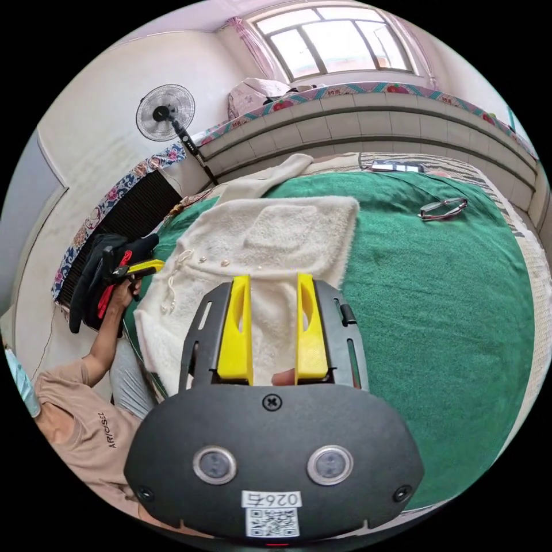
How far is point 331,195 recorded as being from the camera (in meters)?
0.367

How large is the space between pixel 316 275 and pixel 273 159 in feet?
4.426

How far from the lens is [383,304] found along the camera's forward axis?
20.8cm

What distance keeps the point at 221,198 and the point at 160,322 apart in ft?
1.561

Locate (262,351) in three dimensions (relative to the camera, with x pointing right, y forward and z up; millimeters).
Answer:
(-22, 228, -110)

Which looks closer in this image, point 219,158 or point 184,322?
point 184,322

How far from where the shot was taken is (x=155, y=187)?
974 millimetres

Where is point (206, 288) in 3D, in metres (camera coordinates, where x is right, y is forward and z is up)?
(-0.167, 0.362, -0.025)

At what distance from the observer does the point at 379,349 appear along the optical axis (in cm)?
18.1

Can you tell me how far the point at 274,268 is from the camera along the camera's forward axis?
306mm

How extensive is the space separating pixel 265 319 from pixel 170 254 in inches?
23.69

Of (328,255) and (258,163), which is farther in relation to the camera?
(258,163)

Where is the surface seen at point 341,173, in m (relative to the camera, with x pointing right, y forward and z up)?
(0.197, 0.408, 0.318)

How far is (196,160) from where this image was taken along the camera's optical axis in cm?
128.2

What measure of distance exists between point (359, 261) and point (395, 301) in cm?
9.2

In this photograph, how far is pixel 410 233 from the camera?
0.792ft

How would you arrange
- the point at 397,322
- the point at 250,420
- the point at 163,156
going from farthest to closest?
the point at 163,156
the point at 397,322
the point at 250,420

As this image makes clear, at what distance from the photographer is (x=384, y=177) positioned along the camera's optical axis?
0.328 meters

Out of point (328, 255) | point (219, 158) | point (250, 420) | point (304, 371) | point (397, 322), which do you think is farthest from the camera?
point (219, 158)

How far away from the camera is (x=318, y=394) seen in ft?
0.150

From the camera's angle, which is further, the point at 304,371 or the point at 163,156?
the point at 163,156

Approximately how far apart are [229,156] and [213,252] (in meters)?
1.343

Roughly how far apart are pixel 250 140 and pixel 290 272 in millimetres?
1399
